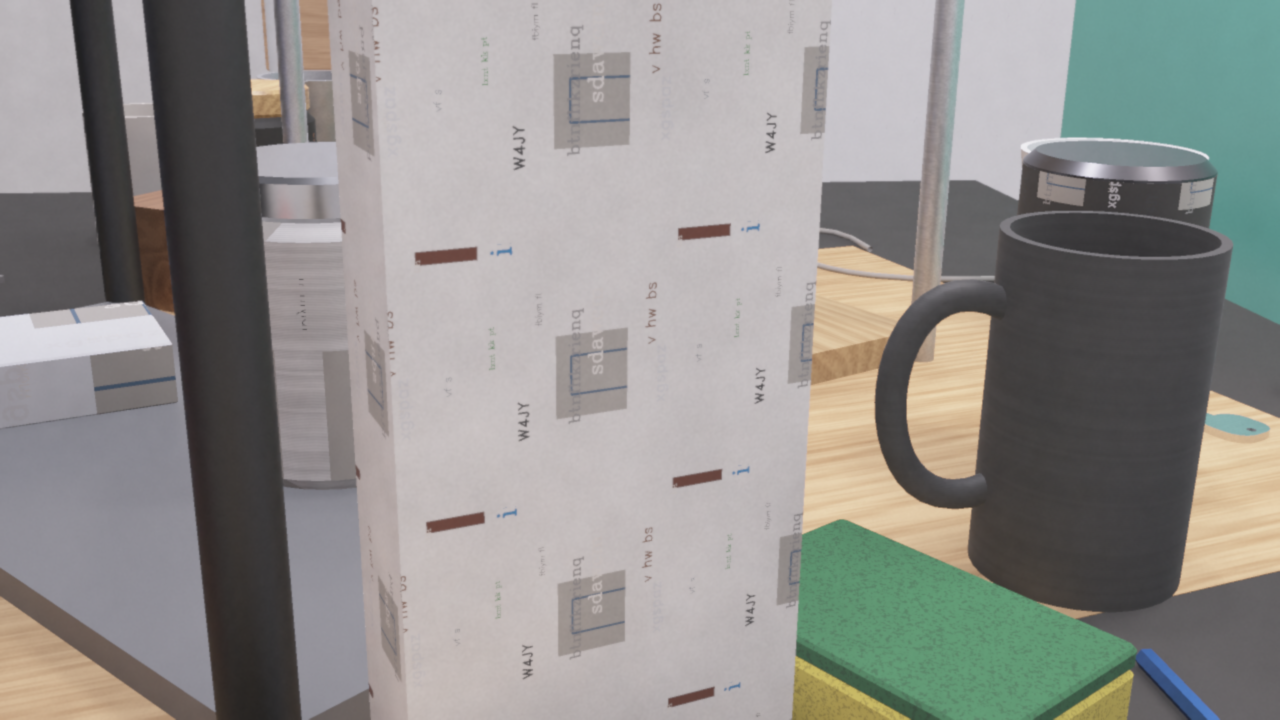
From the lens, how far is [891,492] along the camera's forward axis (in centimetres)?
48.1

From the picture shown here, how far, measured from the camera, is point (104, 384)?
51.4cm

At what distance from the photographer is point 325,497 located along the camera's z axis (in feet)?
1.458

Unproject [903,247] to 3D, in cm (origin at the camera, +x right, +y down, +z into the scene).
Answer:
(17.4, -7.4, 85.9)

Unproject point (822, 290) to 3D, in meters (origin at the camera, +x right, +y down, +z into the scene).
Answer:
(0.105, -0.040, 0.752)

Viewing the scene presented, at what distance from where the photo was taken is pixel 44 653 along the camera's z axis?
1.207 feet

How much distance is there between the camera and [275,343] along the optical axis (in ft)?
1.406

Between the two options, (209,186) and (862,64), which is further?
(862,64)

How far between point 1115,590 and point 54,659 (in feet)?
1.016

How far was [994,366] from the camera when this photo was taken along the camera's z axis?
0.404 meters

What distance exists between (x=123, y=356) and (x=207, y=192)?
0.282 m

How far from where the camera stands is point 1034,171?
0.462 meters

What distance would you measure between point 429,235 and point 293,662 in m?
0.123

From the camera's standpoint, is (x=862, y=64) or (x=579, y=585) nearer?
(x=579, y=585)

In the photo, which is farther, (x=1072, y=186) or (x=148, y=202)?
(x=148, y=202)

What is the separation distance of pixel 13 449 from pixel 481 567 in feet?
0.987

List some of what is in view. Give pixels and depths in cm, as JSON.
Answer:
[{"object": "mug", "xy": [1077, 404], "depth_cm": 38.0}]

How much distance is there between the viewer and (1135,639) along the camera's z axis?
0.383 m
